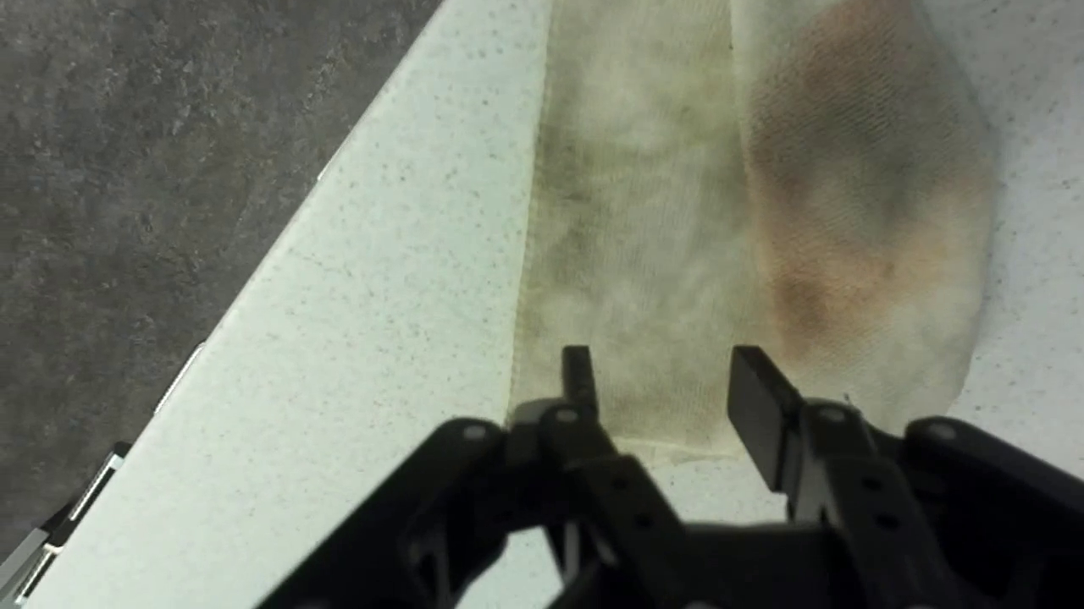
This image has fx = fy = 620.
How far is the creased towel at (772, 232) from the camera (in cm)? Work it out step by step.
Actual size ~ 17.3 cm
Edges: (528, 232), (989, 232)
Size in the image = 989 - 528 = 461 px
Depth = focal length * actual size / size in the image = 620 * 17.3 / 461 = 23.3 cm
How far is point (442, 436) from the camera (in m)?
0.12
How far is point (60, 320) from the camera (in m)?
1.43
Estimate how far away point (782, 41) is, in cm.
20.6
